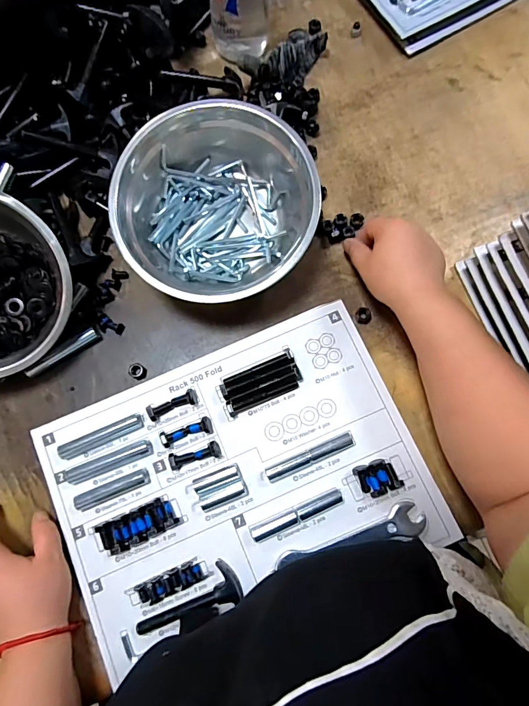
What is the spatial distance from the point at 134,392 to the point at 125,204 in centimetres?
20.0

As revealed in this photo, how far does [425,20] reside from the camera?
53.4cm

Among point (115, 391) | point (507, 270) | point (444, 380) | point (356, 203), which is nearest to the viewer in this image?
point (444, 380)

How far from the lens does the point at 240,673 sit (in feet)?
0.697

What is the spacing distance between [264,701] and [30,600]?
0.279m

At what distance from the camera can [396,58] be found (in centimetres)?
54.3

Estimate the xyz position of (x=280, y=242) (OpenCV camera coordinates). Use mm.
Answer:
(18, -125, 459)

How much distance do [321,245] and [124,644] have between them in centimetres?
46.9

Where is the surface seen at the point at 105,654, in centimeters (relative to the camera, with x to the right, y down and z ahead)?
(-15.3, 29.1, 37.3)

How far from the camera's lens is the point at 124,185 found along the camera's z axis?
0.419 metres

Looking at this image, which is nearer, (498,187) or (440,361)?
(440,361)

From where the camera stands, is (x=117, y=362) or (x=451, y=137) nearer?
(x=117, y=362)

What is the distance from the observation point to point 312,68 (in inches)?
21.29

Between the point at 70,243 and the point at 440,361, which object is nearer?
the point at 440,361

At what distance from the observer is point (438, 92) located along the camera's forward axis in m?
0.531

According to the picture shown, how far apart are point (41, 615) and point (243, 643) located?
0.242 m

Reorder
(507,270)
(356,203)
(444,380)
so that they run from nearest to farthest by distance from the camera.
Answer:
(444,380) → (507,270) → (356,203)

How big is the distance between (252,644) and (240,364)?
0.265m

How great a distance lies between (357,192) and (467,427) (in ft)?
1.020

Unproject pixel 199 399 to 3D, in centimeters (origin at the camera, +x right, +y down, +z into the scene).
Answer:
(-7.1, 5.2, 43.5)

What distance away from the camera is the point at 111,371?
45.2cm

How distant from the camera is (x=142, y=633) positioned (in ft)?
1.228

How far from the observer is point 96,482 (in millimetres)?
418
